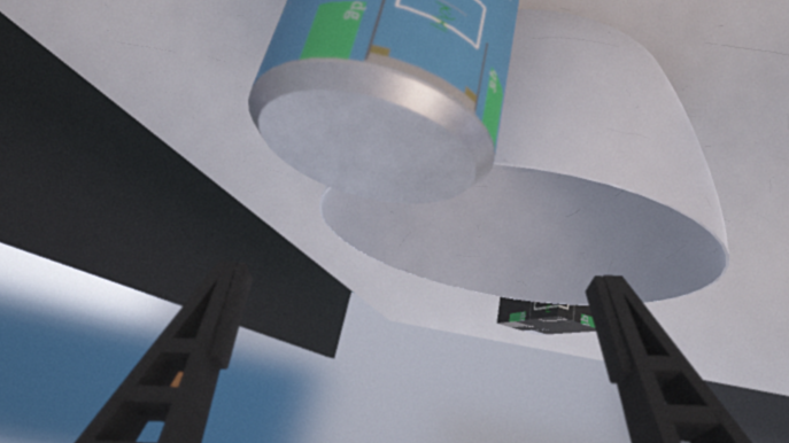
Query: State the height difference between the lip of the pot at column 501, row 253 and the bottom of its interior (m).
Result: 0.092
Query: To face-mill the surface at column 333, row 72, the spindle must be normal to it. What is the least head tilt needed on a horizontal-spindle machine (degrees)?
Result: 45
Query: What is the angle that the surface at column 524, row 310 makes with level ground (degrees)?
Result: 90
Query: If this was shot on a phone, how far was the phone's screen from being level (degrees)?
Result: 71
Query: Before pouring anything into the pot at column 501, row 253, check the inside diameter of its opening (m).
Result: 0.200
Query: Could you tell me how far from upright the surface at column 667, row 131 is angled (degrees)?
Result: 11
